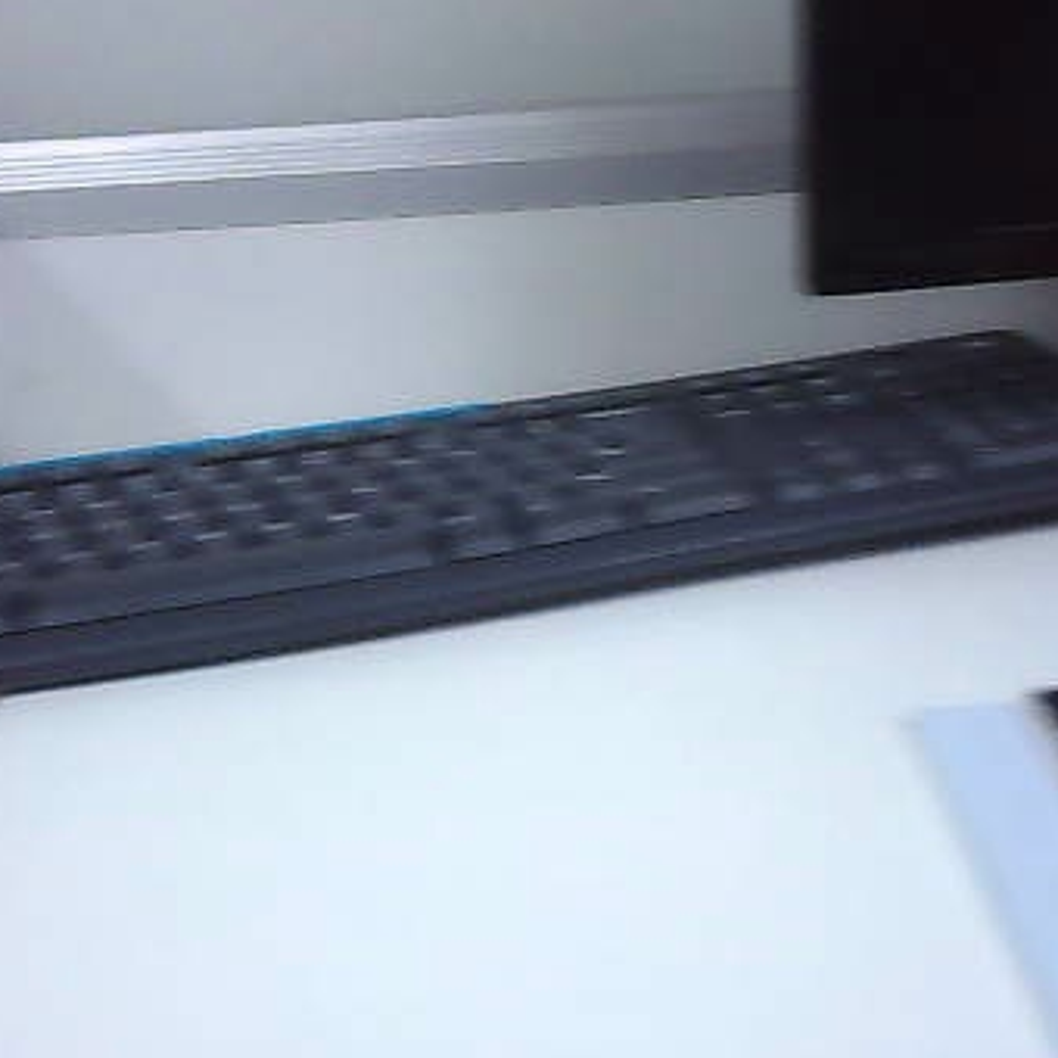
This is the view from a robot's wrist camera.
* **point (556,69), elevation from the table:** 11.9cm.
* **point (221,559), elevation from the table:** 2.4cm.
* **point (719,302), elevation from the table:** 3.3cm.
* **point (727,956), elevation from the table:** 0.0cm.
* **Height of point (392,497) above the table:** 2.6cm.
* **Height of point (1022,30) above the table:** 14.2cm.
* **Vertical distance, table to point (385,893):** 0.0cm.
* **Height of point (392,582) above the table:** 1.9cm.
